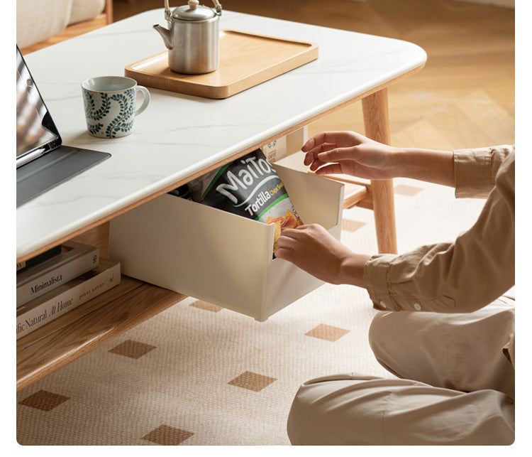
is the ceramic mug thinner than 4 centimeters across
Answer in JSON. Answer: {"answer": false}
What's the depth to the wooden tray? Give it in cm. Answer in JSON. Answer: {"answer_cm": 193}
How long does the wooden tray measure from end to end? Give it in cm. Answer in JSON. Answer: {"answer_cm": 31}
If I'm looking through this camera, how far away is the beige trousers? Give it in cm. Answer in JSON. Answer: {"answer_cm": 156}
Next, the distance between the beige trousers at pixel (423, 386) and the ceramic mug at pixel (112, 105). Give it in cm. Answer in JSON. Answer: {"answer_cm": 57}
